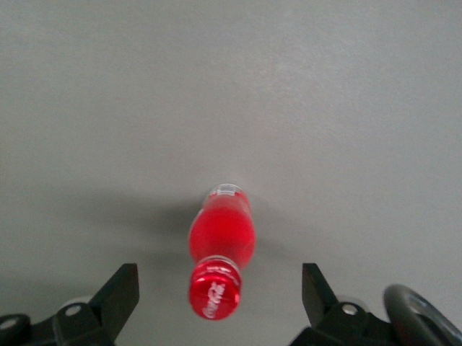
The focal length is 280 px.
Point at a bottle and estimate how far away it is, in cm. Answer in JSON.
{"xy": [221, 233], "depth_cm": 17.5}
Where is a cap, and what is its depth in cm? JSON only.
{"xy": [215, 277], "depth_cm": 12.5}
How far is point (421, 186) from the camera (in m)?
0.316
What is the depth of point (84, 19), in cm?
28.5
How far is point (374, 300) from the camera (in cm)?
33.5
